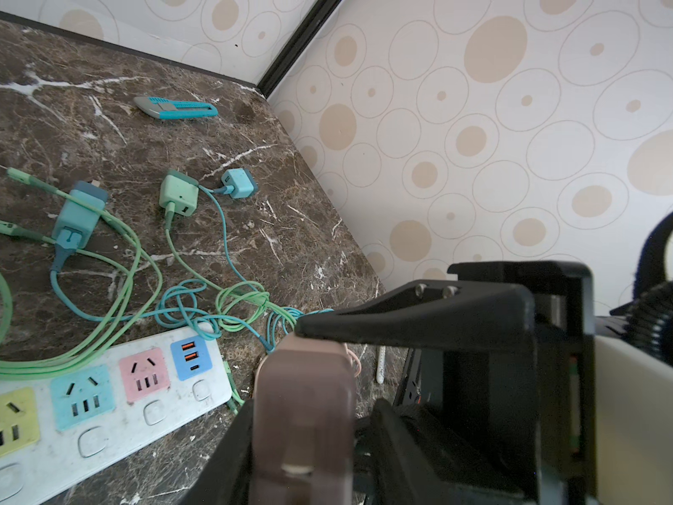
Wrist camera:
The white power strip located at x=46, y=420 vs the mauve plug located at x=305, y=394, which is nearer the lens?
the mauve plug
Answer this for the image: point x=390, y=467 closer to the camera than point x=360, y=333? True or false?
true
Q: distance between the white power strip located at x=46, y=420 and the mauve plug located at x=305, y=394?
21.8 centimeters
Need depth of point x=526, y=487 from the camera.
10.0 centimeters
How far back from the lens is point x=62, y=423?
17.8 centimeters
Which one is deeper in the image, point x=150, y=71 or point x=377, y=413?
point x=150, y=71
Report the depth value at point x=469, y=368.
13.0 centimeters
